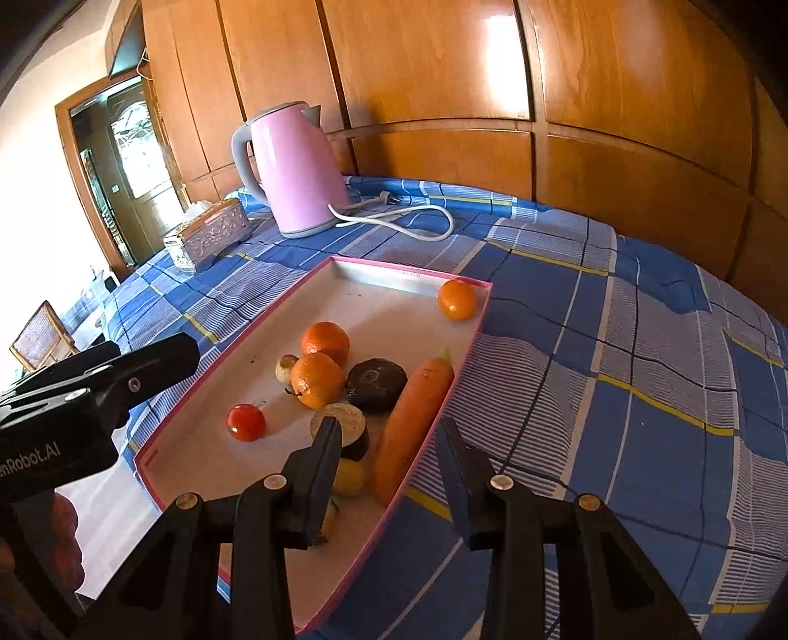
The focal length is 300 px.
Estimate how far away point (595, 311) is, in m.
0.262
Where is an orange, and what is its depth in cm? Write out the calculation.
Pixel: (326, 338)
Endpoints: (304, 334), (349, 348)
Size in pixels = sqrt((349 - 304)**2 + (348 - 334)**2) = 47 px
Physical size ~ 3.9 cm
Depth = focal length * physical size / size in pixels = 300 * 3.9 / 47 = 24.9 cm
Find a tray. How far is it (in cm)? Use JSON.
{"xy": [384, 305], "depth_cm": 30.5}
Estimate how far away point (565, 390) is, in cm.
20.6
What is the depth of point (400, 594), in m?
0.125
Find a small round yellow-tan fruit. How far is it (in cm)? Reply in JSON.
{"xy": [348, 481], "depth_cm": 16.2}
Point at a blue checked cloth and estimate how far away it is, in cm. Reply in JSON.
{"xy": [619, 374], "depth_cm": 20.5}
